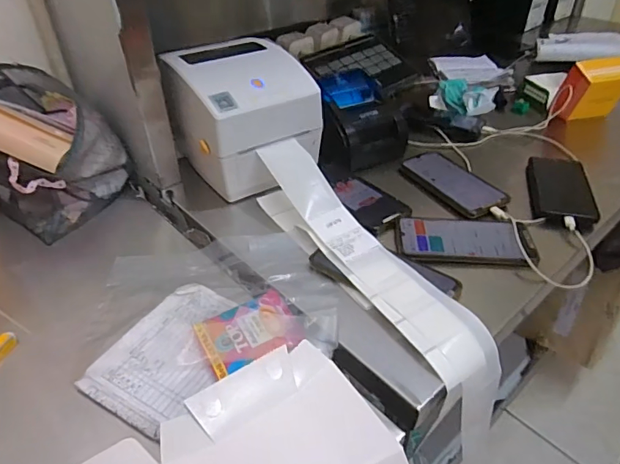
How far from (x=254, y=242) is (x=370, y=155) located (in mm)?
278

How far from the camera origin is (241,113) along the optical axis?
0.600m

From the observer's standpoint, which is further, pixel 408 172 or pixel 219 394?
pixel 408 172

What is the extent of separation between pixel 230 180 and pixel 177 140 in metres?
0.176

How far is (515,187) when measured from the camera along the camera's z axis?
91.2cm

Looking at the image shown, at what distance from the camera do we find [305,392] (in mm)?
429

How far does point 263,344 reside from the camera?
19.33 inches

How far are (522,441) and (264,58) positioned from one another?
117.3 centimetres

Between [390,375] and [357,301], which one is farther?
[357,301]

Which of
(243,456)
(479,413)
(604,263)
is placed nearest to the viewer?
(243,456)

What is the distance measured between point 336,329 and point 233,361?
0.113m

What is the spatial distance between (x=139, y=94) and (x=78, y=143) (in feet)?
0.371

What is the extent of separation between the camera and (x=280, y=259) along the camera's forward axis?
584 mm

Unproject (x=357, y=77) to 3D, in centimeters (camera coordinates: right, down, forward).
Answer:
(8.5, -27.5, 81.6)

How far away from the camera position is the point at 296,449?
0.398 metres

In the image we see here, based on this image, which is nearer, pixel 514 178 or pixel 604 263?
pixel 514 178

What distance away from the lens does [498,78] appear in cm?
100.2

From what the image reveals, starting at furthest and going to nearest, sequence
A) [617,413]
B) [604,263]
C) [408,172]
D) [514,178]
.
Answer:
1. [617,413]
2. [604,263]
3. [514,178]
4. [408,172]

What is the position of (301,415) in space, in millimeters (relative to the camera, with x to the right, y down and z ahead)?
(-8, 166, 416)

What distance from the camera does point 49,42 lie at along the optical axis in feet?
2.522

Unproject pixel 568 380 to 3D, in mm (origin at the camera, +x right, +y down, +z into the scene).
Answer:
(752, 434, 1339)

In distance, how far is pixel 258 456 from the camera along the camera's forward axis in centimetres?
39.6

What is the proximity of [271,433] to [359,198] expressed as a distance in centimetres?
36.6
